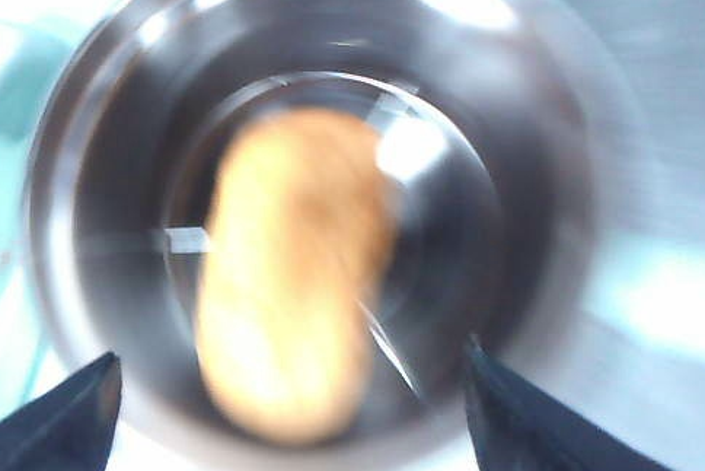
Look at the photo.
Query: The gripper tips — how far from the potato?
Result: Around 56 mm
